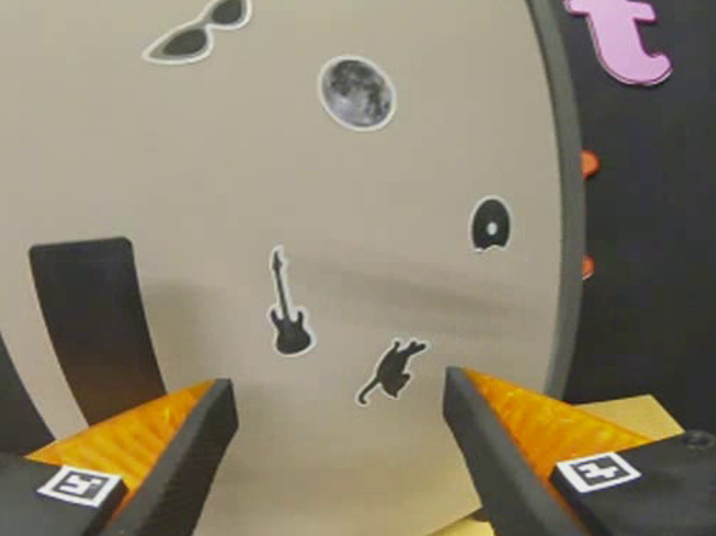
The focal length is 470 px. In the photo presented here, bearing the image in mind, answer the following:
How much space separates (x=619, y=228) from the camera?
76.5 centimetres

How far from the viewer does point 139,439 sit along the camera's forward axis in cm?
11.1

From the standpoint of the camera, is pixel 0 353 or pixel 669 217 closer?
pixel 669 217

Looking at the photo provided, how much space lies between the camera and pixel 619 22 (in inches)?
26.72

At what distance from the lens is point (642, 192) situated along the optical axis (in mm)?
741

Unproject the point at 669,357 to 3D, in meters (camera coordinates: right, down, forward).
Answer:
(0.630, 0.225, 0.786)

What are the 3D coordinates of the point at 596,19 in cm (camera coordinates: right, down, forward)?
(46.6, -52.3, 68.7)

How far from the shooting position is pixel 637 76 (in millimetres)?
697

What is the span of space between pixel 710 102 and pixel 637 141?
21.3 cm

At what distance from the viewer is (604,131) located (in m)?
0.733

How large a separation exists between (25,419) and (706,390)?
164.6cm

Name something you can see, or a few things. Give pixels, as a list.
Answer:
- guitar [283,318]
- dark handle [93,320]
- beige cabinet door [261,162]
- moon [356,92]

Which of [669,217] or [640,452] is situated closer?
[640,452]

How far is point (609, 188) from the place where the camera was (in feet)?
2.473

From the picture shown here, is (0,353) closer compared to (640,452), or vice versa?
(640,452)

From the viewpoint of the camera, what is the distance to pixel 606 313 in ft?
2.634

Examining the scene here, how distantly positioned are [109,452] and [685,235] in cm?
94.3

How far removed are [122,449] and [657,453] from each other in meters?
0.132
